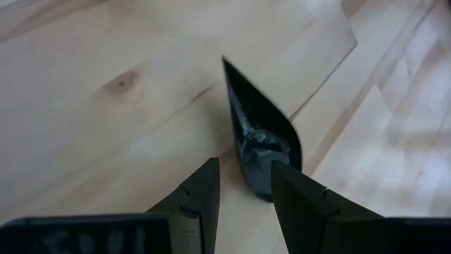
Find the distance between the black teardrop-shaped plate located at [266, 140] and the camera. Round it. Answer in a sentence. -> Looking through the camera, the black teardrop-shaped plate is about 13 cm away.
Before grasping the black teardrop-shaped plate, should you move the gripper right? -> yes
